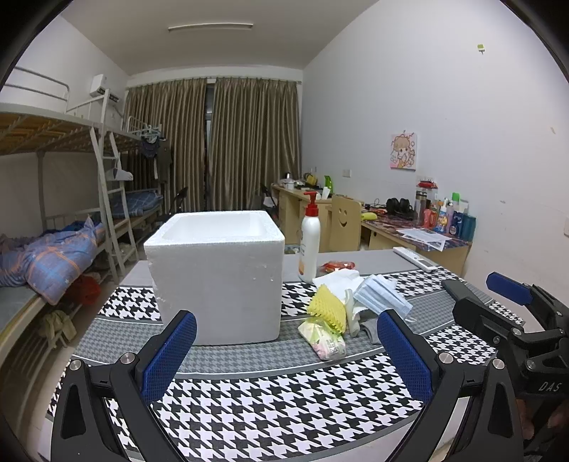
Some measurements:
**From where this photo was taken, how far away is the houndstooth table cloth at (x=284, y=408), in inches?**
~7.8 inches

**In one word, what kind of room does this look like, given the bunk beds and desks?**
Dormitory

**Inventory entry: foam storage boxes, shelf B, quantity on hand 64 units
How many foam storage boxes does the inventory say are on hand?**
The inventory lists 64 units on hand.

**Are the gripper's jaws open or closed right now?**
The gripper is open.

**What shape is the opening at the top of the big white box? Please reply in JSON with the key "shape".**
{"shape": "rectangular"}

